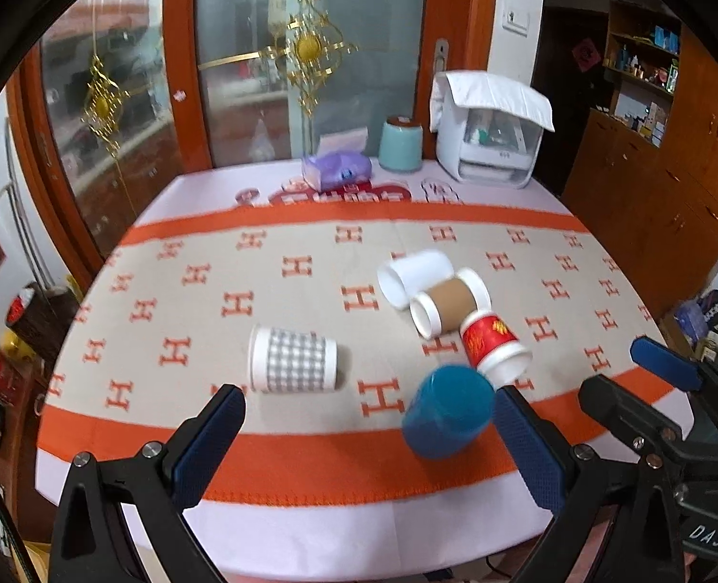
Question: Say the depth of the spot at (359, 340). Measure in inches. Answer in JSON.
Answer: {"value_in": 14.0}

Question: The spot at (469, 387) is how far from the camera (inches)? Answer in JSON.
Answer: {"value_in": 8.2}

Question: How far away from the viewer does the spot at (278, 453) sit (inches)? Answer in JSON.
Answer: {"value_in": 10.0}

